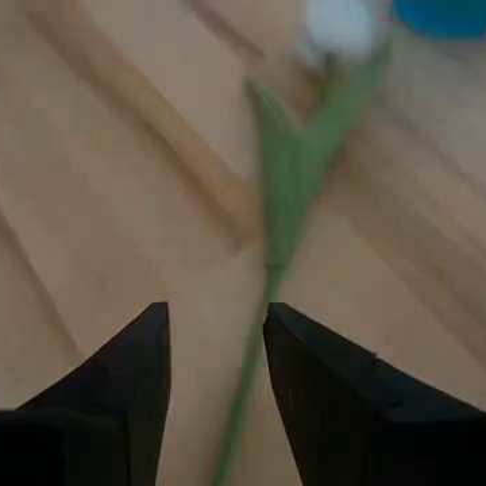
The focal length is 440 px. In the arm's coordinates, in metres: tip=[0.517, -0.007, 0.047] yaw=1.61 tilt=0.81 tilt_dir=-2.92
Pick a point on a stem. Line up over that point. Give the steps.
Stem: at (251, 363)
Spot straight below the gripper: (237, 359)
Error right in the image ≈ 0.005 m
Error up in the image ≈ -0.002 m
Image right, in the arm's axes = (cos(yaw), sin(yaw)) = (cos(1.61), sin(1.61)) = (-0.039, 0.999)
Image up, in the arm's axes = (-sin(yaw), cos(yaw)) = (-0.999, -0.039)
Move = error right × image right + error up × image up = 0.005 × (-0.039, 0.999) + (-0.002) × (-0.999, -0.039) = (0.002, 0.005) m
Target = tip + move = (0.517, -0.007) + (0.002, 0.005) = (0.519, -0.002) m
Distance to move = √(0.002² + 0.005²) = 0.005 m
Lined up before the move (within 0.02 m)? 0.005 < 0.02, so yes
